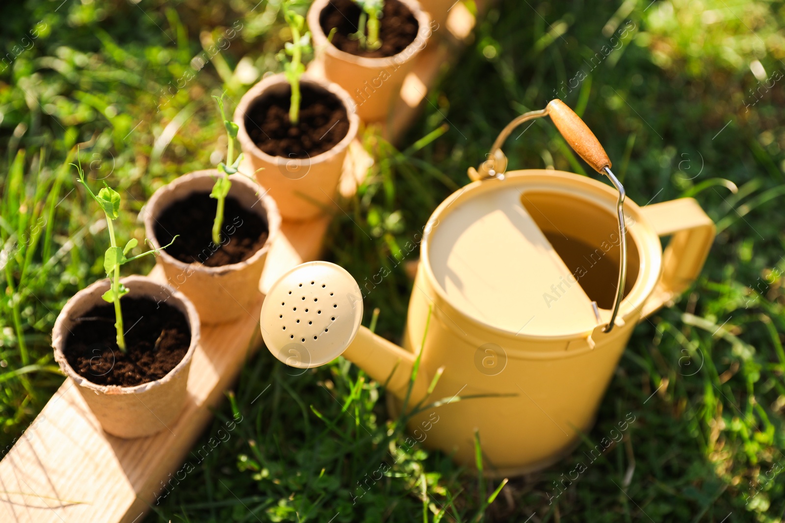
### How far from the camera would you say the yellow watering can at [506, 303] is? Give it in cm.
58.2 cm.

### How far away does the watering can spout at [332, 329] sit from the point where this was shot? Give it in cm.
54.1 cm.

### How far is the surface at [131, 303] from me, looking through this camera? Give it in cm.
60.9 cm.

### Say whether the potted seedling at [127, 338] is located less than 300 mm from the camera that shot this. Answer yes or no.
No.

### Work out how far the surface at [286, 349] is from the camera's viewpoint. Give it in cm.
54.2 cm.

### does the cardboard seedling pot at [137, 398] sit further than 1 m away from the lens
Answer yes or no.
No.

